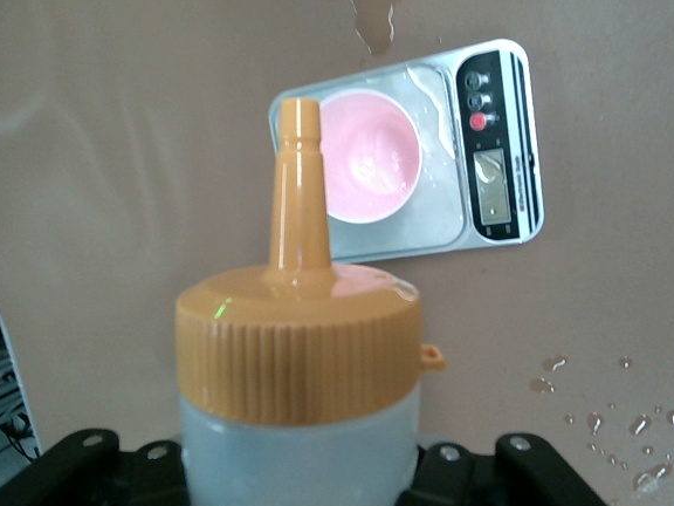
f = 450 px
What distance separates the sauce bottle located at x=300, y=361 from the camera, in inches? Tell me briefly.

Depth: 3.0 inches.

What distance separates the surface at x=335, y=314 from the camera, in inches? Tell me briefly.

Depth: 3.2 inches.

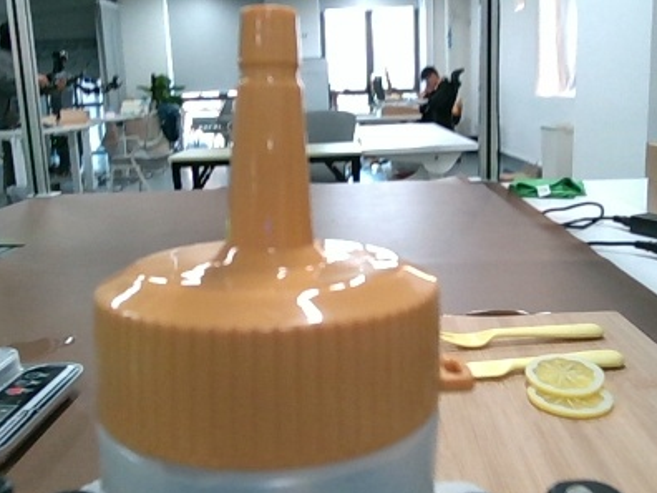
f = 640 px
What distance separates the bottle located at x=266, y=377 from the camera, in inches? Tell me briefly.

Depth: 3.1 inches.

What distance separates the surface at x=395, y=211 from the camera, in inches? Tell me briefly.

Depth: 50.7 inches.

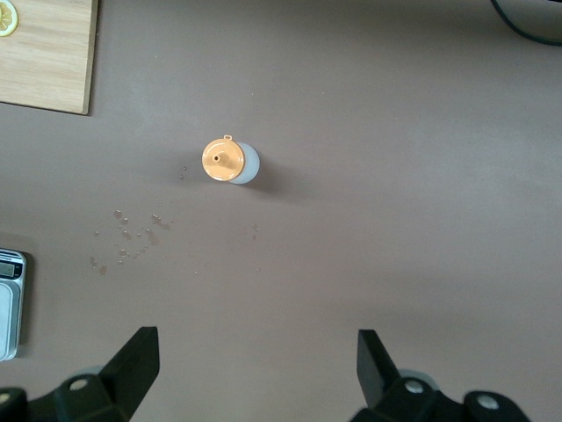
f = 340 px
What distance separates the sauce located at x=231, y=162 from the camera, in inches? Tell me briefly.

Depth: 16.9 inches.

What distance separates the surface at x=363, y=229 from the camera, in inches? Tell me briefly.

Depth: 23.5 inches.

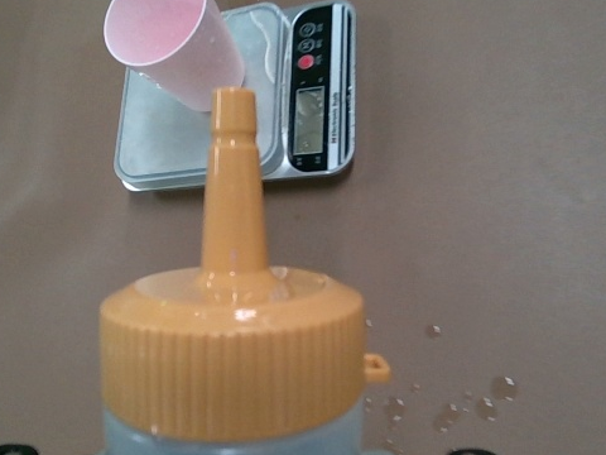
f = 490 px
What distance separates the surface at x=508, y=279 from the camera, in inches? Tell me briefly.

Depth: 12.6 inches.

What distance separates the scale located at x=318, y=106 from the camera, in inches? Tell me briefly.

Depth: 14.7 inches.

